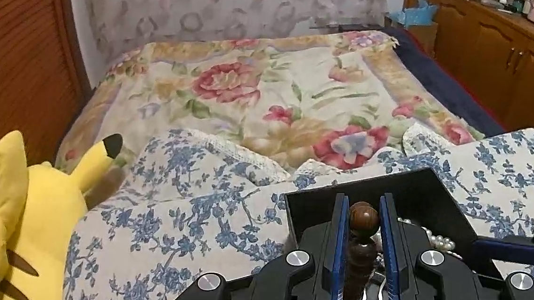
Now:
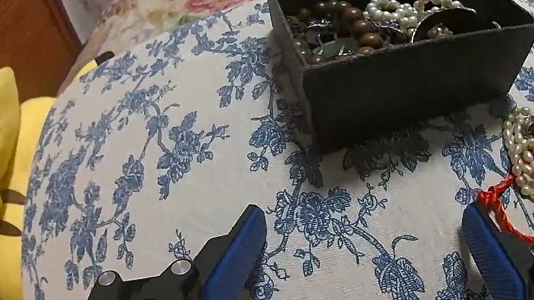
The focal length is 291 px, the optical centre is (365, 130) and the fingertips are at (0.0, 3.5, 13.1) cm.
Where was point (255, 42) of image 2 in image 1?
[274, 248]
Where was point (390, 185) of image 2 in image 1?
out of view
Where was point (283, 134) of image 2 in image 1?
out of view
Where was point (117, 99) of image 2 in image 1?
[149, 267]
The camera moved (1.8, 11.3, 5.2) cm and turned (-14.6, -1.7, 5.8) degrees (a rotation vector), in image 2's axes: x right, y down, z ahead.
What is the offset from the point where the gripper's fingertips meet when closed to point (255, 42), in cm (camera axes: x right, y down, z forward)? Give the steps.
Same point in image 1: (274, 248)
Lens distortion: too large to triangulate
Depth ≈ 19.8 cm
Right of the camera ≈ -8.2 cm
Down from the camera ≈ -6.6 cm
Offset = (right, down, depth) − fingertips = (-8.2, -6.6, 19.8) − (0.0, 3.5, 13.1) = (-8.2, -10.1, 6.7) cm
Would the fingertips close on that exact spot? no
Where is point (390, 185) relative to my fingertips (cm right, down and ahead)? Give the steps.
Same point in image 1: out of view, so can't triangulate
Depth ≈ 13.4 cm
Right of the camera = (x − centre x) × depth / focal length = (390 − 365) × 13.4 / 291 = 1.2 cm
Down from the camera = (y − centre y) × depth / focal length = (185 − 130) × 13.4 / 291 = 2.5 cm
Offset = (right, down, depth) − fingertips = (1.2, 2.5, 13.4) − (0.0, 3.5, 13.1) = (1.2, -1.0, 0.3) cm
Would the fingertips close on that exact spot? maybe
